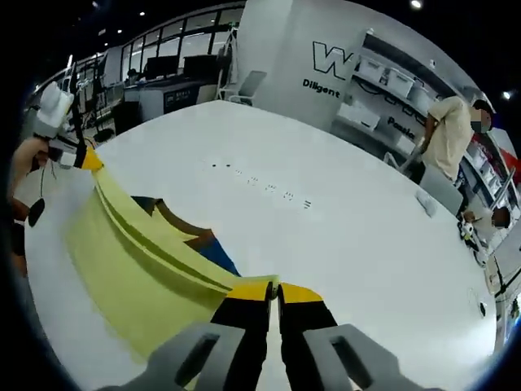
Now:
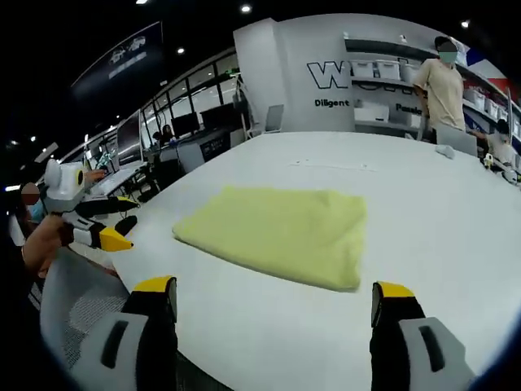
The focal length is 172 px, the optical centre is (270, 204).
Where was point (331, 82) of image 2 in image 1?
[330, 68]
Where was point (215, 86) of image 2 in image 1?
[210, 34]
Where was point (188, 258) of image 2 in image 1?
[59, 292]
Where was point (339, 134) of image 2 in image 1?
[306, 130]
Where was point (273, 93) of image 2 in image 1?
[263, 58]
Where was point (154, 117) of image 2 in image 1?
[140, 51]
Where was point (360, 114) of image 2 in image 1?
[346, 111]
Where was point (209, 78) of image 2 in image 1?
[209, 25]
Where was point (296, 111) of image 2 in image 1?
[280, 83]
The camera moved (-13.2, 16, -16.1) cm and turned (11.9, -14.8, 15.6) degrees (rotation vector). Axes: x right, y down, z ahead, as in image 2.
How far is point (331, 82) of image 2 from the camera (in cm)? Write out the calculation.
Same point in image 1: (330, 68)
Lens distortion: too large to triangulate
Depth ≈ 198.0 cm
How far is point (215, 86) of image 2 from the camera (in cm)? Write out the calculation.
Same point in image 1: (210, 34)
Lens distortion: too large to triangulate
Depth ≈ 311.1 cm
